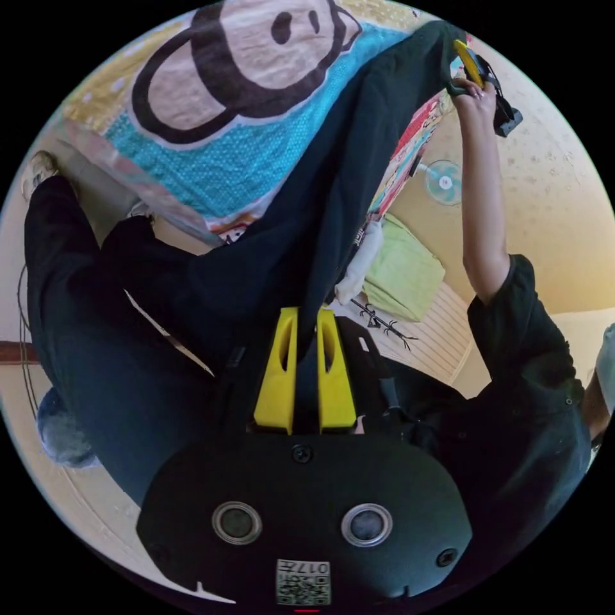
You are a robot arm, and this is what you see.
Compute the norm of the vector from the spot at pixel (x=389, y=336) to the spot at pixel (x=449, y=332). Measure in centimetres. Round it. Leave out the unit.

87

delta depth the spot at pixel (x=445, y=350) vs the spot at pixel (x=402, y=267)? Measure in centimetres. Round it. Leave out the unit.

27

For this image, is the spot at pixel (x=431, y=262) less than 70 cm away from the camera? Reply YES or NO.

NO

How much distance separates the camera from the spot at pixel (x=449, y=332)? Measure in centimetres. Round it. Leave out the unit.

186

Length of the straight line joining the spot at pixel (x=445, y=350) and the spot at pixel (x=431, y=262)? Measure in centimetres. Round it. Leave out the unit.

110

Depth reading at the spot at pixel (x=320, y=450)? Measure in centimetres. Round it. Leave out the unit.

5

I'm checking: the spot at pixel (x=389, y=336) further than 300 cm from the camera? Reply YES or NO.

NO

